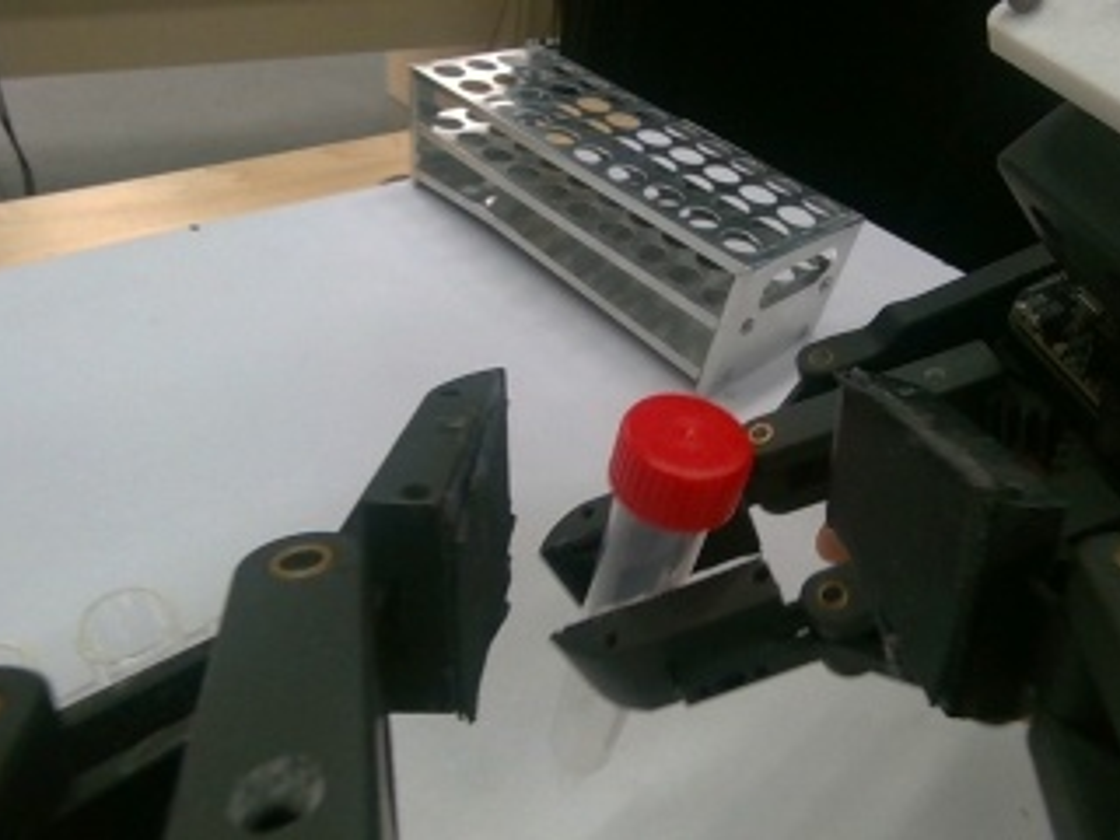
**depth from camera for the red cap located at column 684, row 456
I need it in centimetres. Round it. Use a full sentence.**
From the lens, the red cap located at column 684, row 456 is about 11 cm away.

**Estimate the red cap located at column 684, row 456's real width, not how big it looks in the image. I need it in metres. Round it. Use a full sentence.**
The real-world width of the red cap located at column 684, row 456 is close to 0.02 m.

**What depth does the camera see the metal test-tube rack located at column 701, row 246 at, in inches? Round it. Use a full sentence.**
The metal test-tube rack located at column 701, row 246 has a depth from the camera of 13 in.

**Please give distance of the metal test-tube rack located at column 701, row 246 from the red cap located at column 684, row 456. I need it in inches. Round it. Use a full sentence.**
The distance separating the metal test-tube rack located at column 701, row 246 and the red cap located at column 684, row 456 is roughly 9 in.

